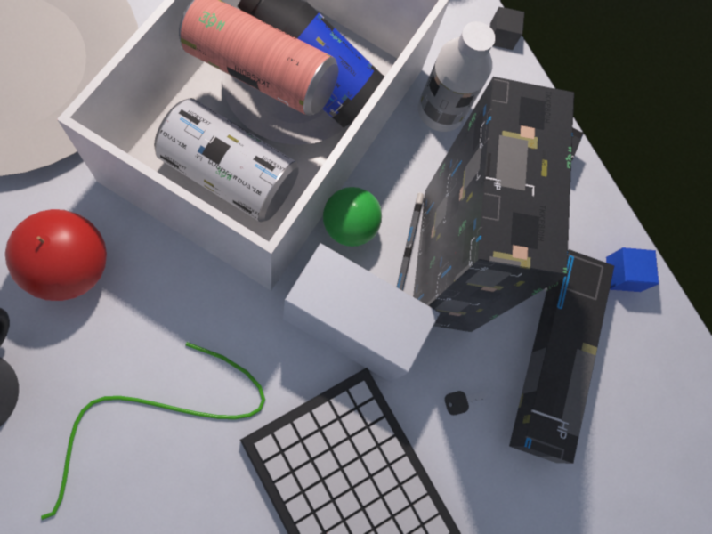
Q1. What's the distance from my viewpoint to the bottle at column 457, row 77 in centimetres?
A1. About 58.4 cm.

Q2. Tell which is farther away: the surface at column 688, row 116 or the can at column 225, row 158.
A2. The farther one is the surface at column 688, row 116.

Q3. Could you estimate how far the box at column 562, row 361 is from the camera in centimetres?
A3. About 57.9 cm from the camera.

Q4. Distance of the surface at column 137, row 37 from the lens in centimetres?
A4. The depth is 52.3 cm.

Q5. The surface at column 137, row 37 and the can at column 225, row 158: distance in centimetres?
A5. Somewhere around 12.1 cm.

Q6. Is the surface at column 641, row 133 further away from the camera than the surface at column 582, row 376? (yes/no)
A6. Yes.

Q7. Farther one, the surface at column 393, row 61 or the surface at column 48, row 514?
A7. The farther one is the surface at column 393, row 61.

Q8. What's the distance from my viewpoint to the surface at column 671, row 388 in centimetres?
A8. It's 62.5 cm away.

